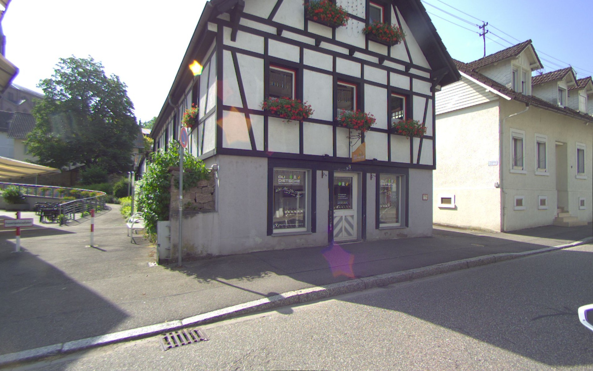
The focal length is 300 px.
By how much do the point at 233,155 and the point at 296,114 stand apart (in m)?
1.85

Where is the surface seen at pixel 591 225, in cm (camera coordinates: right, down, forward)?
(1333, 167, 1384)

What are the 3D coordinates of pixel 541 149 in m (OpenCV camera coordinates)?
(11.52, -1.75, 14.45)

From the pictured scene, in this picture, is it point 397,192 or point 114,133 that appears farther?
point 114,133

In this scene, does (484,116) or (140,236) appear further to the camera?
(484,116)

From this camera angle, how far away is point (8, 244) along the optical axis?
8.55m

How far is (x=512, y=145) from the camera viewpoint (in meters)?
13.7

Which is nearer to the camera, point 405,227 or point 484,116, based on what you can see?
point 405,227

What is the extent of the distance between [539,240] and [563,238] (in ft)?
4.77

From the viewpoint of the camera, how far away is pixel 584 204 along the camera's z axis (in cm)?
1671

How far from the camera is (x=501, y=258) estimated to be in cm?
789

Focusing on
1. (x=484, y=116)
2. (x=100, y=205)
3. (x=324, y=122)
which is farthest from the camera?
(x=100, y=205)

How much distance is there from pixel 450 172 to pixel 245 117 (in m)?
10.8

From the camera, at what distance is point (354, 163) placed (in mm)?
9082

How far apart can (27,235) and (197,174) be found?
315 inches

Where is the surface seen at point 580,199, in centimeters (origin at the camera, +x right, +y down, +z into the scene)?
(1528, 61, 1648)

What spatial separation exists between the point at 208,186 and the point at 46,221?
48.1 feet

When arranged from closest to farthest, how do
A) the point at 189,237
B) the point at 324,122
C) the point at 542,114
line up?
1. the point at 189,237
2. the point at 324,122
3. the point at 542,114

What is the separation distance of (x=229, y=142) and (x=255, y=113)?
0.98 m

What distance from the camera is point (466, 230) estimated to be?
12.3 metres

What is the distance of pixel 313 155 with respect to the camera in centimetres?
835

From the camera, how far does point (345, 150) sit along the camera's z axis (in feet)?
29.2

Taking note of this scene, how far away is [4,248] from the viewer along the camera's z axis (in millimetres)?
7962
